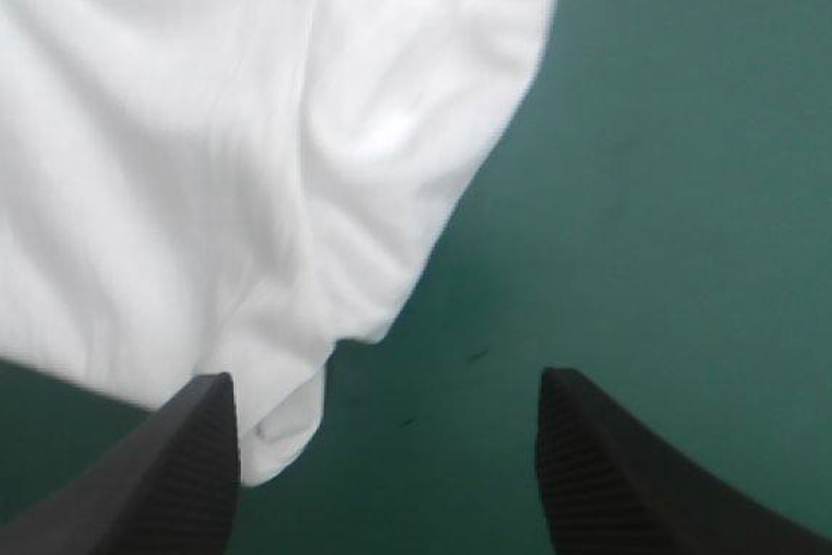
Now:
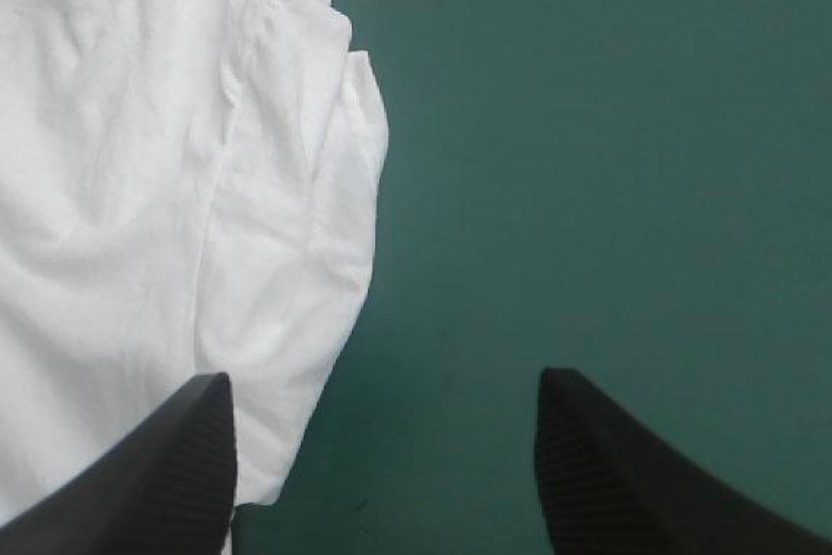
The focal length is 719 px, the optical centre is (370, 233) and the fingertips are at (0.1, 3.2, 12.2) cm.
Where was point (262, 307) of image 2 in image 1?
[390, 85]
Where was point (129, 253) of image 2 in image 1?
out of view
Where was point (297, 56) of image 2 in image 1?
out of view
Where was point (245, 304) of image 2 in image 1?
[370, 78]
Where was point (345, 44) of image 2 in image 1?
out of view
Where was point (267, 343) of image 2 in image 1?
[394, 136]
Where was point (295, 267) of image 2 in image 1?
[439, 33]
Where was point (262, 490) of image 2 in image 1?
[368, 324]
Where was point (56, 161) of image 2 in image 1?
out of view
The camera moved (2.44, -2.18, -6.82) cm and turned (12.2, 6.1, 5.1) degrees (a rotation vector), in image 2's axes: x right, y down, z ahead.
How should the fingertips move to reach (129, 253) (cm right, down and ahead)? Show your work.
In image 1: out of view, so can't triangulate
Depth: about 29.6 cm
Right of the camera = (x - centre x) * depth / focal length = (129 - 370) * 29.6 / 719 = -9.9 cm
Down from the camera = (y - centre y) * depth / focal length = (253 - 233) * 29.6 / 719 = 0.8 cm
From the fingertips = (right, down, depth) - fingertips = (-9.9, 0.8, 29.6) - (0.1, 3.2, 12.2) = (-10.0, -2.4, 17.4) cm
Between the fingers? no
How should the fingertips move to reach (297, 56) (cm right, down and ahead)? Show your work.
In image 1: out of view, so can't triangulate
Depth: about 30.6 cm
Right of the camera = (x - centre x) * depth / focal length = (297 - 370) * 30.6 / 719 = -3.1 cm
Down from the camera = (y - centre y) * depth / focal length = (56 - 233) * 30.6 / 719 = -7.5 cm
From the fingertips = (right, down, depth) - fingertips = (-3.1, -7.5, 30.6) - (0.1, 3.2, 12.2) = (-3.2, -10.7, 18.4) cm
Between the fingers? no
